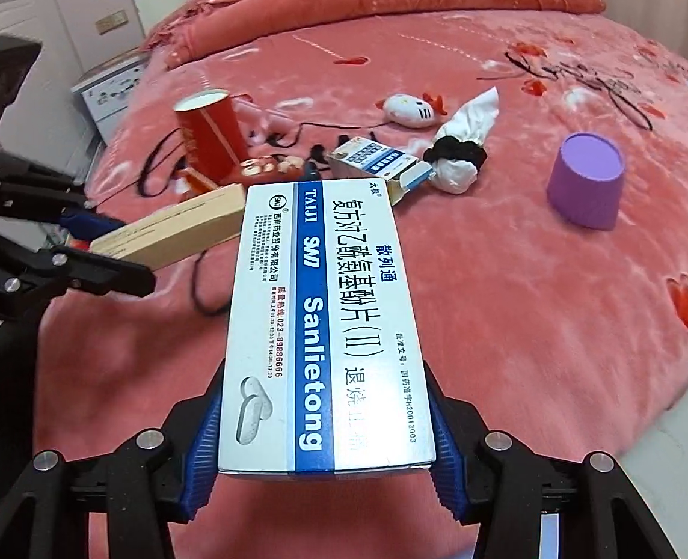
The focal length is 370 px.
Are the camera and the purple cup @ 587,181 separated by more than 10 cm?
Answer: yes
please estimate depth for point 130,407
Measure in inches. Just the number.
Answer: 7.3
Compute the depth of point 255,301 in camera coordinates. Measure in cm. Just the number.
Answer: 11.6
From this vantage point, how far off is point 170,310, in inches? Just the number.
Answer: 9.0
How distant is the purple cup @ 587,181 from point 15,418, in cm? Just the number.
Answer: 45.3
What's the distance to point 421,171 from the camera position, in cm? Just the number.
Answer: 26.1
